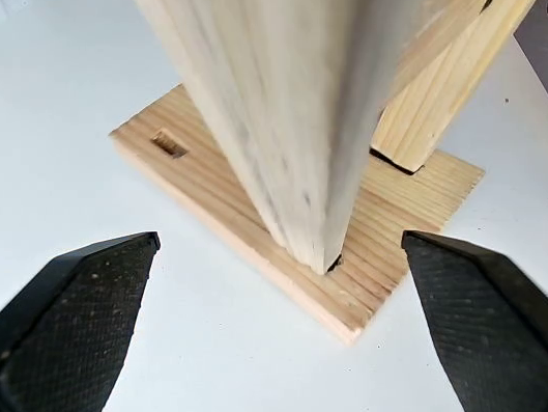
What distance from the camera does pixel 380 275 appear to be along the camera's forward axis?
6.88 inches

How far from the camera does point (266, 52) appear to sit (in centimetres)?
7.0

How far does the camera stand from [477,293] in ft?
0.214

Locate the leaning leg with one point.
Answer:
(281, 84)

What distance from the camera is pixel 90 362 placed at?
6.4 centimetres

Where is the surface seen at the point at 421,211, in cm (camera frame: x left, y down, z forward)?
(-9.5, 0.4, 20.4)

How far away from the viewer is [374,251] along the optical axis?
0.185 meters

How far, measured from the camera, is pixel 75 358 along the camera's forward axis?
0.060 metres

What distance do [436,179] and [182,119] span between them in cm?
19.6

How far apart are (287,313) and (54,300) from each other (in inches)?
5.79

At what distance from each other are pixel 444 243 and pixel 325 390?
0.391 ft

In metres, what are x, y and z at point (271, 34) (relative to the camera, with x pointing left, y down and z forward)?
(0.000, -0.035, 0.066)

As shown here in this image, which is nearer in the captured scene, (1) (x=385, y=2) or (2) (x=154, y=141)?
(1) (x=385, y=2)

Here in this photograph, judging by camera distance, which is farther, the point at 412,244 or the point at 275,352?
the point at 275,352

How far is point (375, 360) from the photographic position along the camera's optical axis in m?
0.168

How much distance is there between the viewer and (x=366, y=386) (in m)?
0.160

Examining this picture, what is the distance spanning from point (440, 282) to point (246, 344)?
128 millimetres

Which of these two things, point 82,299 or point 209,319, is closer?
point 82,299
